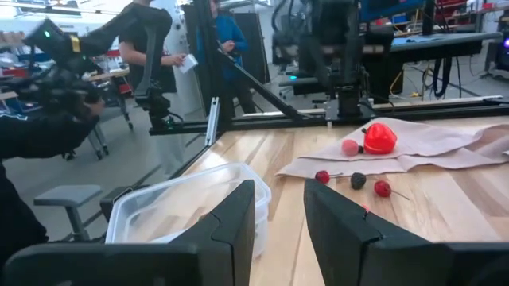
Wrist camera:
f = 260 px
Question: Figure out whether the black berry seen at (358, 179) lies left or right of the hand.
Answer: I'd say right.

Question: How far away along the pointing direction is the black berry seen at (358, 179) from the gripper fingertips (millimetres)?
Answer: That'd be 273 mm.

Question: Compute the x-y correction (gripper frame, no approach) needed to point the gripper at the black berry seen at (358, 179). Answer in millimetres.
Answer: The gripper should go 155 mm to the right and 143 mm down.

